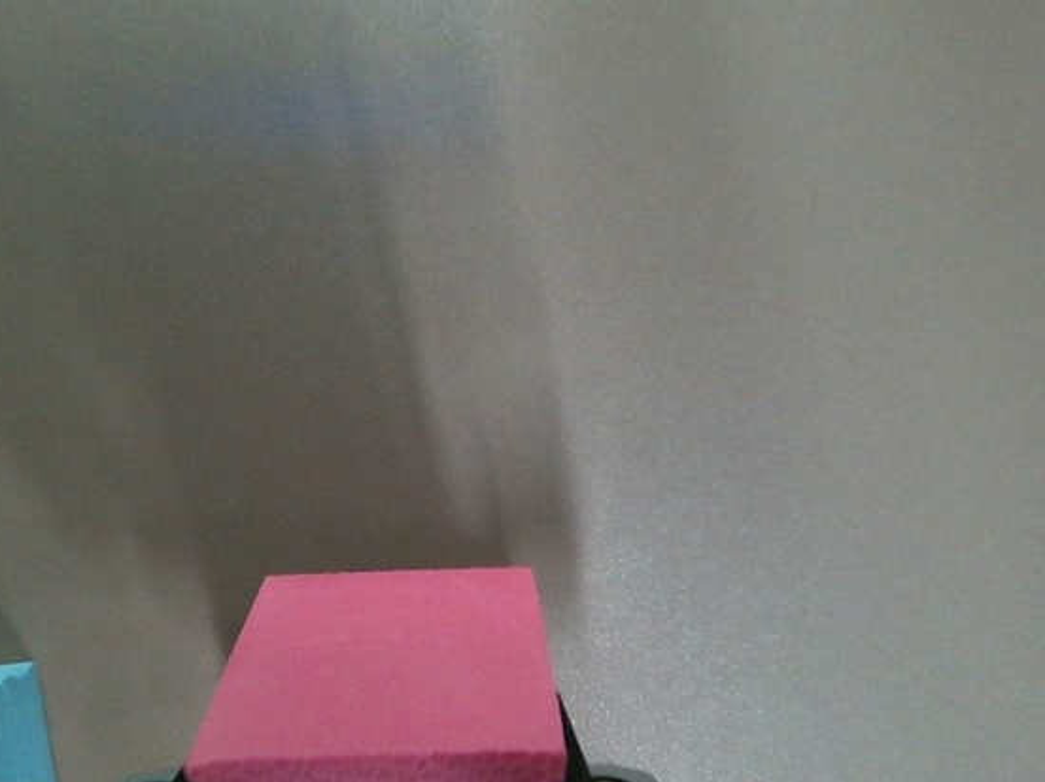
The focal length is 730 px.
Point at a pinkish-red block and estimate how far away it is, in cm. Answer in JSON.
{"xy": [378, 756], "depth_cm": 11.2}
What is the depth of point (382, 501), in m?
0.183
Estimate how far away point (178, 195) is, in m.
0.179
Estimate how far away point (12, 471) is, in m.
0.186
